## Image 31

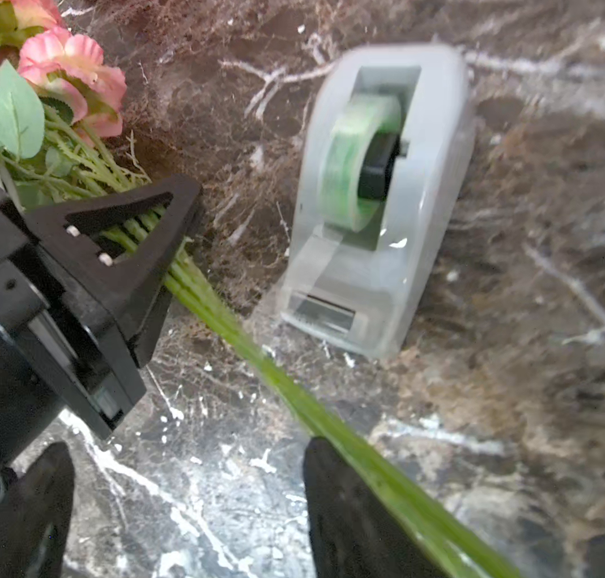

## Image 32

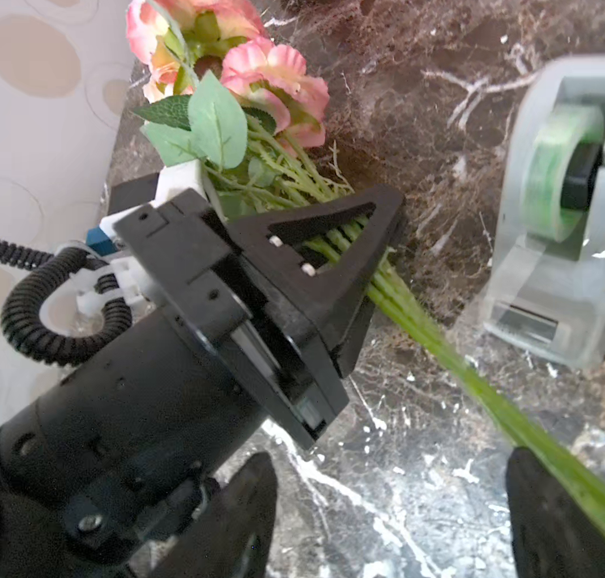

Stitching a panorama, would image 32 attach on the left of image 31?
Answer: yes
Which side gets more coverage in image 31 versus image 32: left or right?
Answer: right
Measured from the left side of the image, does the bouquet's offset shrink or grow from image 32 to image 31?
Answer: shrink
